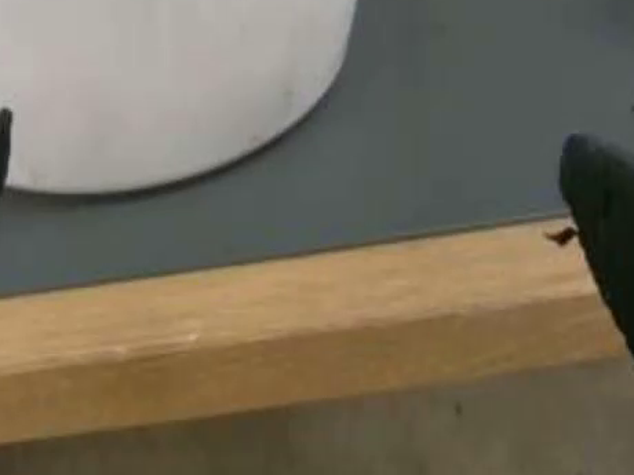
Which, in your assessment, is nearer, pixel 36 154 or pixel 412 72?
pixel 36 154

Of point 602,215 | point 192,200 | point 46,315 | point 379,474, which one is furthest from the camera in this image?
point 379,474

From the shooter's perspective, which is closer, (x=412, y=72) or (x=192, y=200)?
(x=192, y=200)

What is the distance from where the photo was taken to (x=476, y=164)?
0.231 m

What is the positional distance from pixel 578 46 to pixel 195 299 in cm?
18.5

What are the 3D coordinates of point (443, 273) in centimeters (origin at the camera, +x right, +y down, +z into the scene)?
(3.5, 0.7, 20.0)

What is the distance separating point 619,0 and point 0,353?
279 millimetres

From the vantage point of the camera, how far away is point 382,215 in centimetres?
21.3

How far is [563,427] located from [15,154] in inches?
42.79

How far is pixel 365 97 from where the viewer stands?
25.7cm

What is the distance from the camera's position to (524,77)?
0.880ft

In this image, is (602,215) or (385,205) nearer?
(602,215)

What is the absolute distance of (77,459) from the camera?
1.076 metres

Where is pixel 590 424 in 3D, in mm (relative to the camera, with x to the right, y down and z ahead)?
(428, 219, 1151)

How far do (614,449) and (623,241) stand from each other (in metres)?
1.116

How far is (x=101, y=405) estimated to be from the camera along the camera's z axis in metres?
0.188

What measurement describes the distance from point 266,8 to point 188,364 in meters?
0.081

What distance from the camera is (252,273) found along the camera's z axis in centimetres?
19.7

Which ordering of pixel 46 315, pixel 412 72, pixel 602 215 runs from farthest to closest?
1. pixel 412 72
2. pixel 46 315
3. pixel 602 215

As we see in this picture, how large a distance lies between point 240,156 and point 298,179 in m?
0.020

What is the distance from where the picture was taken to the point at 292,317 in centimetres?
18.9

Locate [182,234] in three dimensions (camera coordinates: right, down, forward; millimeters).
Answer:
(-42, -1, 204)

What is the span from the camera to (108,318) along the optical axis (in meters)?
0.185
